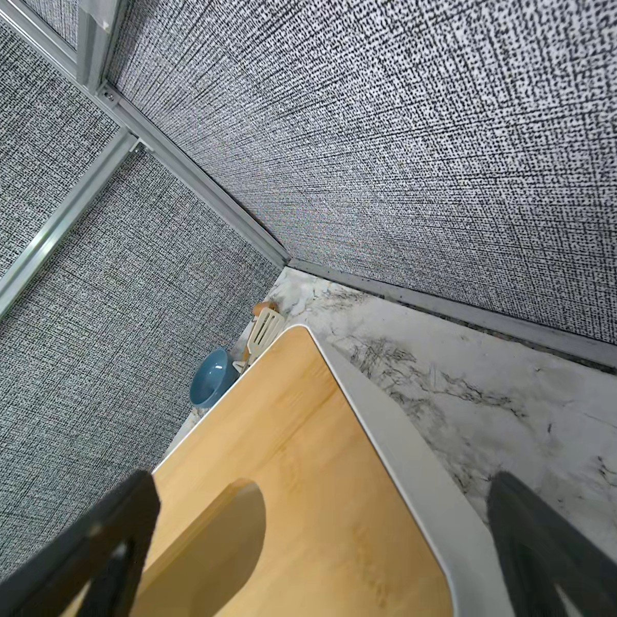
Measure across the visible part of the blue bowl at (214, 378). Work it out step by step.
Physical size ≈ 11.2 cm
Opposite edges: (191, 403), (229, 359)
Apparent size = √((229 - 191)² + (403 - 359)²) = 58 px
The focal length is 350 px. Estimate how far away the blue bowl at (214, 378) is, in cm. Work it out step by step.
Distance = focal length × physical size / apparent size = 350 × 11.2 / 58 = 67.6 cm
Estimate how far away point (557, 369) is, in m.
0.343
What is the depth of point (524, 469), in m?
0.322
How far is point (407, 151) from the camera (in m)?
0.293
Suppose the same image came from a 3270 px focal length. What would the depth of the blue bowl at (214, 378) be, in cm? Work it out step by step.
Distance = focal length × physical size / apparent size = 3270 × 11.2 / 58 = 631.4 cm
